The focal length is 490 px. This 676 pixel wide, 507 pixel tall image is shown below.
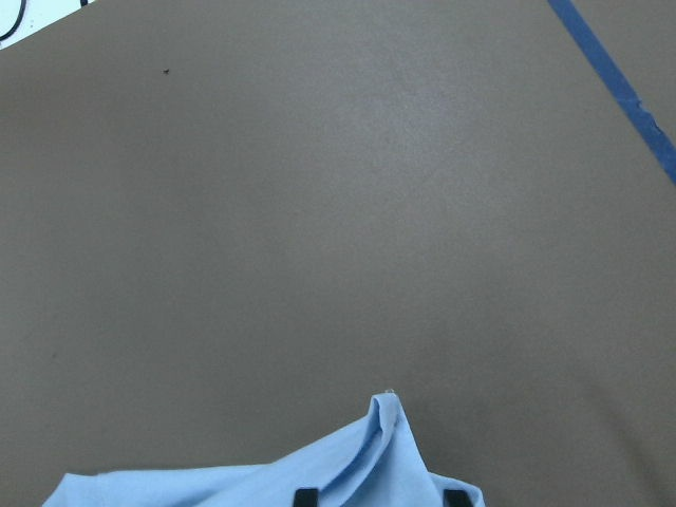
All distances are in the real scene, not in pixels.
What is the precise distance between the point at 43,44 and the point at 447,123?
0.267m

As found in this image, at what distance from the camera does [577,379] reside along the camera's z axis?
8.37 inches

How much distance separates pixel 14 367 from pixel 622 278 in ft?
1.018

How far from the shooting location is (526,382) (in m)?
0.216

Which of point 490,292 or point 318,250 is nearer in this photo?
point 490,292

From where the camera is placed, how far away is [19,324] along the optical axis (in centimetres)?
26.9

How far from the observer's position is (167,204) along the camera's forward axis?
272mm

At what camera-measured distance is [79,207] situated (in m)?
0.281

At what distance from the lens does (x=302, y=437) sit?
0.227 m

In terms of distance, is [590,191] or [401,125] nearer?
[590,191]

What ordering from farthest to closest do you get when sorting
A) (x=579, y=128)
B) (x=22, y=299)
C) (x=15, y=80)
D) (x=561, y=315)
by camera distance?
(x=15, y=80), (x=22, y=299), (x=579, y=128), (x=561, y=315)

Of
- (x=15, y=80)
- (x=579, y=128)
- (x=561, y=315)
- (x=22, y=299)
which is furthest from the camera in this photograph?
(x=15, y=80)

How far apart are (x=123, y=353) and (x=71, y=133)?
14.1 centimetres

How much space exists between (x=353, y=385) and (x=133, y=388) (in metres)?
0.113

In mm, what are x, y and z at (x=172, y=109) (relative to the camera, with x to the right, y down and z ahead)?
(-98, -84, 287)

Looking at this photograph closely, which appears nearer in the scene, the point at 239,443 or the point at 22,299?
the point at 239,443

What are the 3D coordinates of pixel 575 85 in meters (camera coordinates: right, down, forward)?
(0.120, -0.085, 0.247)

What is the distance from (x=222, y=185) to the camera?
0.881ft

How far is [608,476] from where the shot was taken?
0.201 metres

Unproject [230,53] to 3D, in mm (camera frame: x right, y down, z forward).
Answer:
(-64, -118, 290)

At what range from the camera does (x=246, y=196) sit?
26.4cm

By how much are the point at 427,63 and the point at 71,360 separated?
24.8 cm

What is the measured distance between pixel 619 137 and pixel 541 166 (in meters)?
0.039
